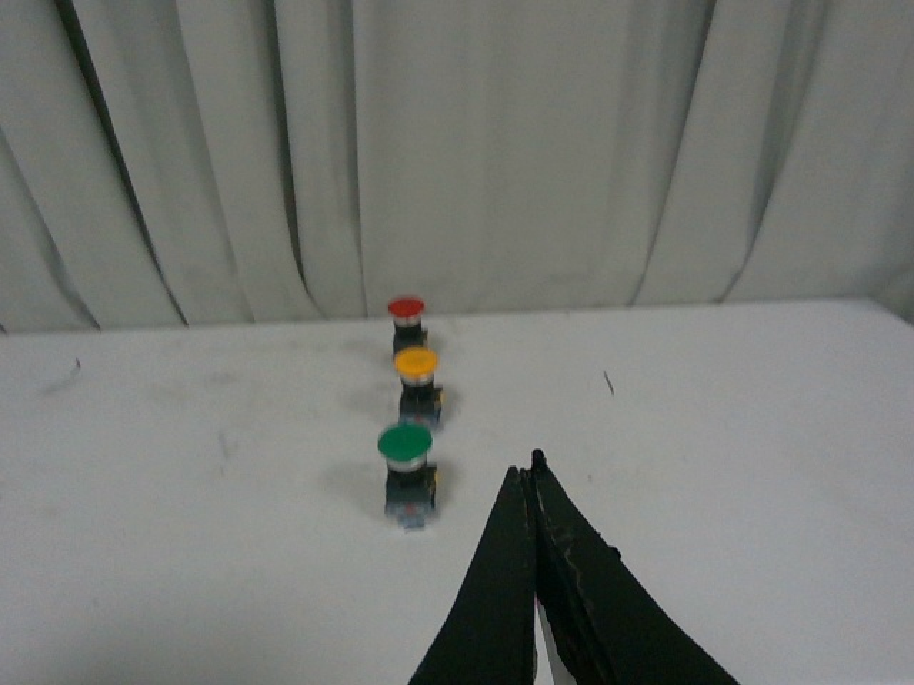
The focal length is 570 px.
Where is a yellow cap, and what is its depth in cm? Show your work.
Location: (414, 363)
Endpoints: (394, 362), (436, 362)
Span in the image = 436 - 394 = 42 px
Physical span ~ 3.6 cm
Distance from the camera = focal length * physical span / span in the image = 570 * 3.6 / 42 = 48.9 cm
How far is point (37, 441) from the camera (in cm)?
53.1
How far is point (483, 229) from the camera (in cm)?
64.1
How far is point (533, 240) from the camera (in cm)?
65.2
